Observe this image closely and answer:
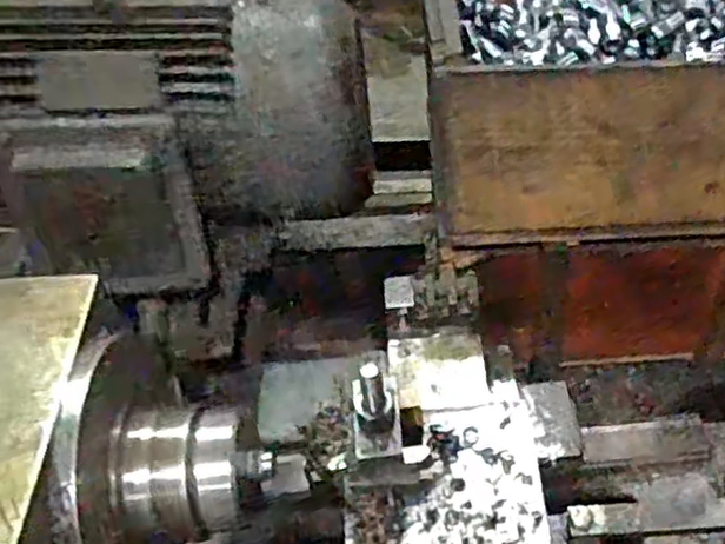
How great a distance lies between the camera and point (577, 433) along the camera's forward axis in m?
0.522

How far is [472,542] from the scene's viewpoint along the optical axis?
0.424 metres

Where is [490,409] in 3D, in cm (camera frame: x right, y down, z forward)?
(8.1, 8.6, 48.4)

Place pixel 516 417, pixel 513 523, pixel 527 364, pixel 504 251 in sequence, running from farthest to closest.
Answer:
pixel 527 364, pixel 504 251, pixel 516 417, pixel 513 523

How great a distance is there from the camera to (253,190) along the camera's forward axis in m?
0.684

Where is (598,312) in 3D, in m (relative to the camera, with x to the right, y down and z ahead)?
(0.211, 0.035, 0.676)

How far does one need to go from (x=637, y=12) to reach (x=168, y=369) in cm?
46.7

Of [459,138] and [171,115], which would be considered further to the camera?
[171,115]

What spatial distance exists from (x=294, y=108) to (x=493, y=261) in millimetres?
204

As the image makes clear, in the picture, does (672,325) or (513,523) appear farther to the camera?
(672,325)

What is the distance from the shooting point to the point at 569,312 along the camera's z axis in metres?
0.667

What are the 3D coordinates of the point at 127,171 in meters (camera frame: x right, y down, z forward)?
(-0.159, -0.070, 0.635)

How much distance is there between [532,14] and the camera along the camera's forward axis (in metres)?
0.618

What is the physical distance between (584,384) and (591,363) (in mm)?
22

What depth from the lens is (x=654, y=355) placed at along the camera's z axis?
0.710 m

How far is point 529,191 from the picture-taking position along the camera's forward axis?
0.586m

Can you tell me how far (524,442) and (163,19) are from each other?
44.1 centimetres

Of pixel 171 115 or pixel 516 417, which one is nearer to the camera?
pixel 516 417

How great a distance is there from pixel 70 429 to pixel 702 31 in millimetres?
514

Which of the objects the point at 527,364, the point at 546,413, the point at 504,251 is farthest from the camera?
the point at 527,364

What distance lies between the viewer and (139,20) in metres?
0.684

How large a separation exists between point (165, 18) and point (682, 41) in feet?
1.318

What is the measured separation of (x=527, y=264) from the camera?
63.5cm
